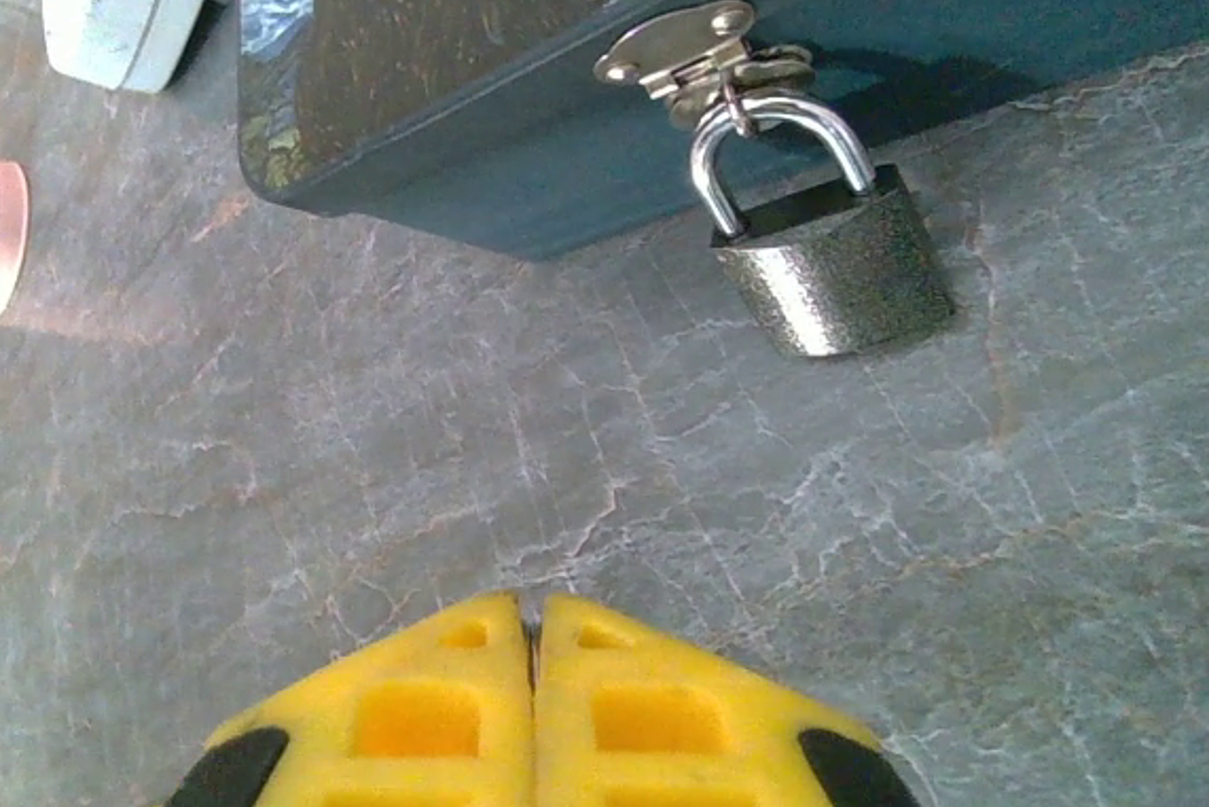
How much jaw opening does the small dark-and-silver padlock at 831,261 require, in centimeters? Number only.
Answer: 3.1
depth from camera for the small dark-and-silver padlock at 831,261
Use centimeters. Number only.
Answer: 13.3
